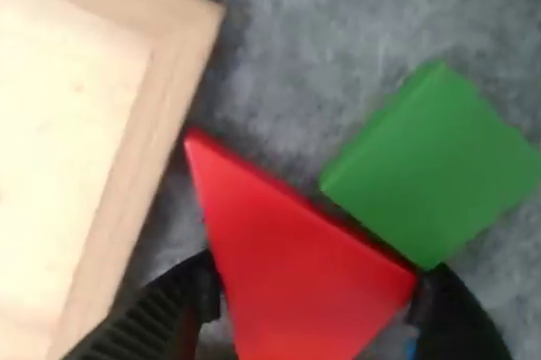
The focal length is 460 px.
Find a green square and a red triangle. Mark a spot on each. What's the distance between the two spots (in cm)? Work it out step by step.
Green square: pixel (435, 175), depth ≈ 9.8 cm
Red triangle: pixel (294, 274), depth ≈ 11.0 cm
Difference across the image ≈ 3.7 cm
Depth difference = 11.0 - 9.8 = 1.2 cm
Total distance = √(difference across the image² + depth difference²) = √(3.7² + 1.2²) = 3.9 cm
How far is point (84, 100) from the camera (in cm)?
9.9
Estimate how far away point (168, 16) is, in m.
0.09
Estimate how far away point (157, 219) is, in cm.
11.4
